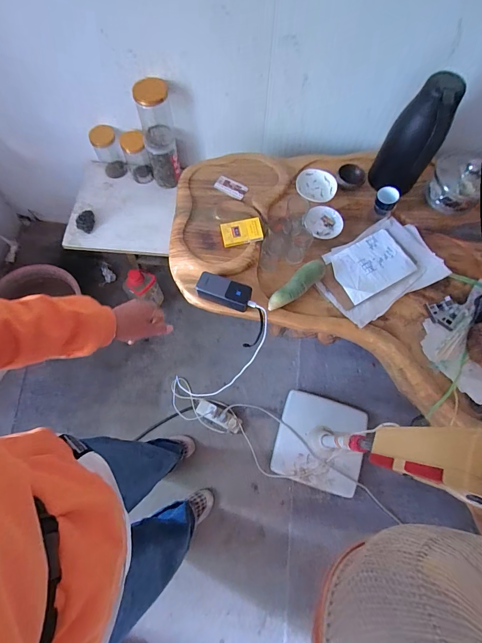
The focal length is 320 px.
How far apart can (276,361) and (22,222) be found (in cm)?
142.1

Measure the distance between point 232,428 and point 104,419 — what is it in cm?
52.5

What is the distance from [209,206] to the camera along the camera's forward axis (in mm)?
873

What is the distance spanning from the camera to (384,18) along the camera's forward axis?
75.4 centimetres

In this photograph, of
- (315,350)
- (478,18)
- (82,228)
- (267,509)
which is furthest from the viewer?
(315,350)

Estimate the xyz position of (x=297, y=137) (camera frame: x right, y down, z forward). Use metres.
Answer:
(0.182, -0.595, 1.038)

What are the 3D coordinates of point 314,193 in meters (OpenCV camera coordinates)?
(0.207, -0.363, 0.908)

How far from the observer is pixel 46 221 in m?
1.622

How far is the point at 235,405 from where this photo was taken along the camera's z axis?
130.8 centimetres

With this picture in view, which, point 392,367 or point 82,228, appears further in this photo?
point 82,228

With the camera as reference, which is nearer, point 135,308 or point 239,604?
point 135,308

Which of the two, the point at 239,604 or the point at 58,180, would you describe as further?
the point at 58,180

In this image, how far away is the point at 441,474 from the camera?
16.14 inches

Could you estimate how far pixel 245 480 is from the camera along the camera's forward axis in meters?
1.248

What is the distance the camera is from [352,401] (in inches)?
52.34

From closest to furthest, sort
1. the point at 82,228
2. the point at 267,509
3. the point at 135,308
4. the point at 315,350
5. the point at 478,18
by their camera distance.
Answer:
the point at 135,308 < the point at 478,18 < the point at 82,228 < the point at 267,509 < the point at 315,350

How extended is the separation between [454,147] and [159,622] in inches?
66.95

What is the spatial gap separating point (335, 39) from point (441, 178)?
443mm

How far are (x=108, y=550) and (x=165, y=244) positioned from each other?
0.903m

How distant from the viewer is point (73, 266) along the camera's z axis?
5.174 ft

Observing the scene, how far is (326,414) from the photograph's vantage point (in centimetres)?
130.2

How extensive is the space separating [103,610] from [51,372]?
128.4 cm

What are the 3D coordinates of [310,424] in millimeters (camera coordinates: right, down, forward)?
(276, 410, 1276)
